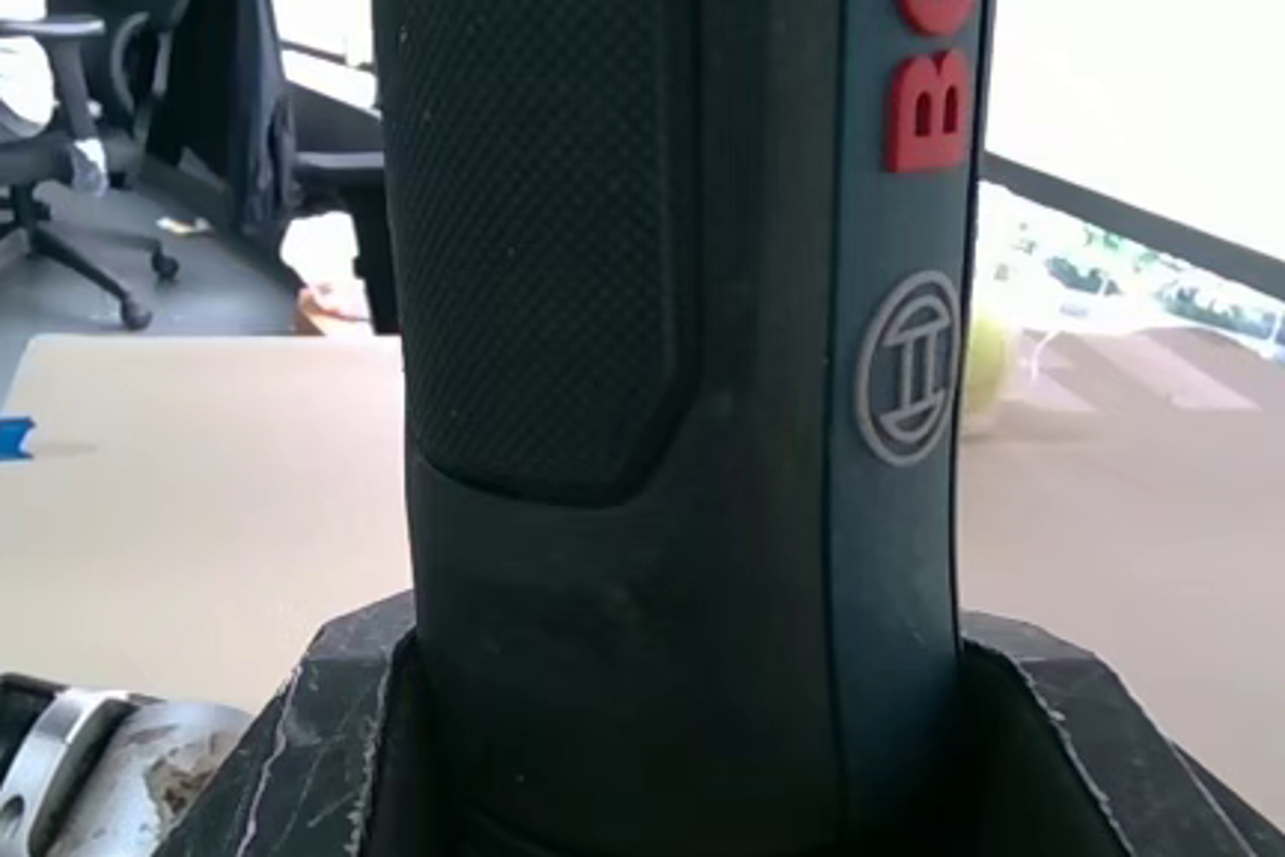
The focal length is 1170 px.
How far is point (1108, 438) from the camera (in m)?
0.665
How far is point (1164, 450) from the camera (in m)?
0.656
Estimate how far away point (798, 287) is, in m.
0.062
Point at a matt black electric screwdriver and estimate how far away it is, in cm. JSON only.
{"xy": [685, 22], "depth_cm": 5.7}
